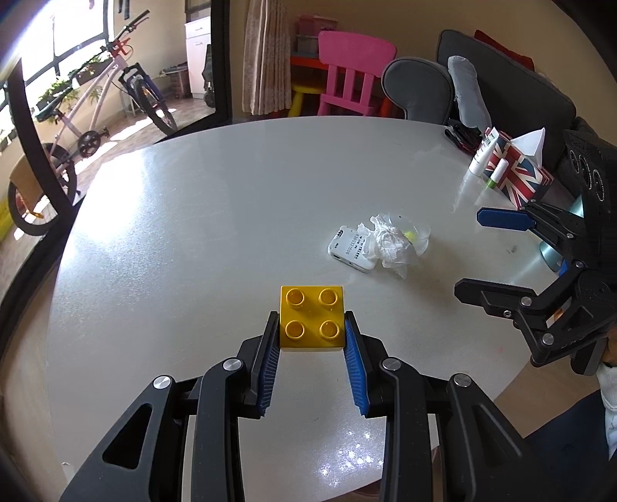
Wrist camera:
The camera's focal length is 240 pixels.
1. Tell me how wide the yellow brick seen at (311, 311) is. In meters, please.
Roughly 0.031 m
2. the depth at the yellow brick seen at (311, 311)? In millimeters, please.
Roughly 112 mm
